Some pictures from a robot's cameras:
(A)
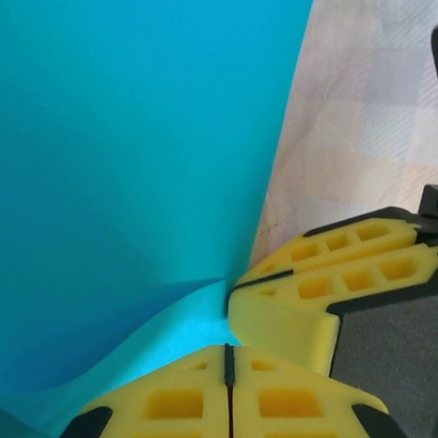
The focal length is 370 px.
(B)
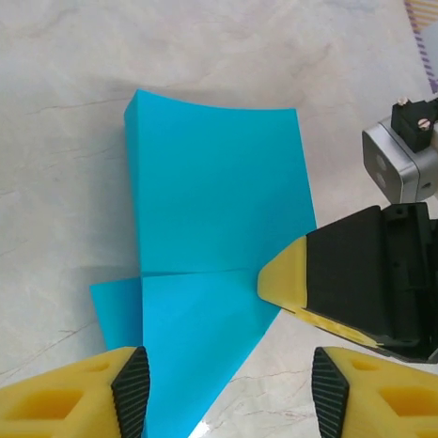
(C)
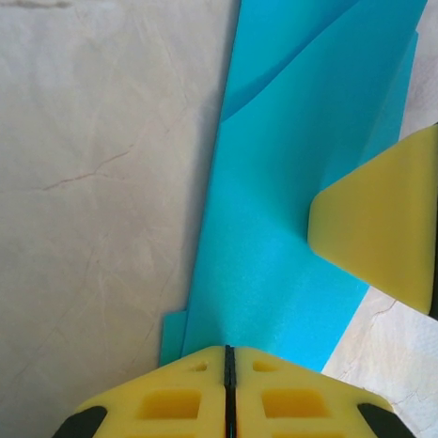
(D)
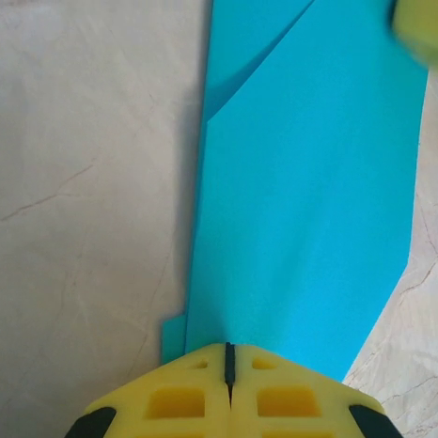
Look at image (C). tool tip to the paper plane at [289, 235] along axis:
2.4cm
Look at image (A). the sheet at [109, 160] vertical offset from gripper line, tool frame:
5.2cm up
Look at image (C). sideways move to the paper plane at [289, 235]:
1.7cm to the right
